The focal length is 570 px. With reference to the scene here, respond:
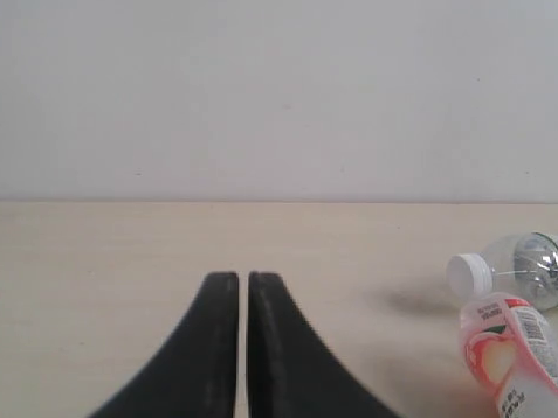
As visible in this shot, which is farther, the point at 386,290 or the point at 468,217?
the point at 468,217

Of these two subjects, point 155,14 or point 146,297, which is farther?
point 155,14

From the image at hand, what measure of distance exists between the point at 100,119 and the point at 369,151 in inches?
13.06

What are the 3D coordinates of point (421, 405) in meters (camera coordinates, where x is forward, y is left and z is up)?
(0.434, -0.101, -0.139)

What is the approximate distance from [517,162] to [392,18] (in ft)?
0.87

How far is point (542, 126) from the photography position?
29.54 inches

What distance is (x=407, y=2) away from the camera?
647mm

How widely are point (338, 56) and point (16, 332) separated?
17.39 inches

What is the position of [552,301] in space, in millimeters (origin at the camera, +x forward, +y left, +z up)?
(534, -239, -80)

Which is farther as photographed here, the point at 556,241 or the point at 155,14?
the point at 155,14

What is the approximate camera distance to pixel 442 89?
70.4 cm

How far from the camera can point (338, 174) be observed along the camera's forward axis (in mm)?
739

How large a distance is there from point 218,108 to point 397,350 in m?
0.34

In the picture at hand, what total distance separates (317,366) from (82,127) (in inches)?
24.98

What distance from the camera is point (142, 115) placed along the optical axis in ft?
2.18

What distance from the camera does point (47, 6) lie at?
1.941 feet

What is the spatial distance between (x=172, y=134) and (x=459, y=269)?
353 millimetres

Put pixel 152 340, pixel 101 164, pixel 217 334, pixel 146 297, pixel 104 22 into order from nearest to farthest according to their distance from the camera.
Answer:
pixel 217 334 → pixel 152 340 → pixel 146 297 → pixel 104 22 → pixel 101 164

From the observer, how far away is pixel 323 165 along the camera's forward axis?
72.9cm

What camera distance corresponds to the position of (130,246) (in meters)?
0.60

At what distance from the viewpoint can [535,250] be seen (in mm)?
534

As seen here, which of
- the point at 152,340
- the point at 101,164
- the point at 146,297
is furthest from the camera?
the point at 101,164

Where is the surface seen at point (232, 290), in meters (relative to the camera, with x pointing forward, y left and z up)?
(0.107, 0.009, -0.015)
